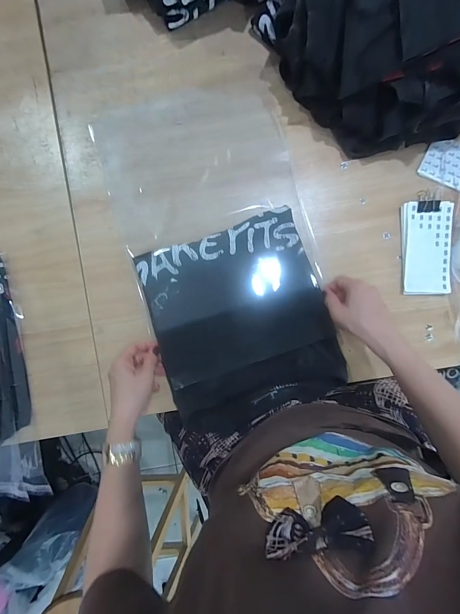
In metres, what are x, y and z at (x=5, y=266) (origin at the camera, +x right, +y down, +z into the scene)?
(-0.379, -0.067, 0.464)

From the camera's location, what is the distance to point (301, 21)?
382mm

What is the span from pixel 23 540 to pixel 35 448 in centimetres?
92.4

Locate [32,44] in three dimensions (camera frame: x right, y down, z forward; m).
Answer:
(-0.331, -0.439, 0.469)

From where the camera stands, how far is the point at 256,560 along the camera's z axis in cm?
20.0

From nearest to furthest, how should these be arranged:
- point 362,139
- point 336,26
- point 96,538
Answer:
point 96,538 < point 336,26 < point 362,139

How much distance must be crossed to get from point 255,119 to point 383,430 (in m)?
0.511

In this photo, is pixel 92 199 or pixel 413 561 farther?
pixel 92 199

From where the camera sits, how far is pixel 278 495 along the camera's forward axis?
24.3 centimetres

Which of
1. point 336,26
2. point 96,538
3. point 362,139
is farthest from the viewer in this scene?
point 362,139

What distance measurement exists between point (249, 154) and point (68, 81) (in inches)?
12.99

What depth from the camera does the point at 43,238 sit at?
0.466 meters

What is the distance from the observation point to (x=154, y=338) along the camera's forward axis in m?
0.456

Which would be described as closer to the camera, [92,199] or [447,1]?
[447,1]

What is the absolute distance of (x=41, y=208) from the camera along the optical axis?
1.549 ft

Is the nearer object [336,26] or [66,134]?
[336,26]

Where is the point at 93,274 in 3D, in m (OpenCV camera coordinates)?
(-0.234, -0.056, 0.473)

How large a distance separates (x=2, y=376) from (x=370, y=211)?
0.654 meters

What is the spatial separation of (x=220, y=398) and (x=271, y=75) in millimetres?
528

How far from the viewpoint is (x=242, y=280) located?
439 mm

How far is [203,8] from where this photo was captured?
45.6 cm

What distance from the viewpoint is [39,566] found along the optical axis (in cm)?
92.3

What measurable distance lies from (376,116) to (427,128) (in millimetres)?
80
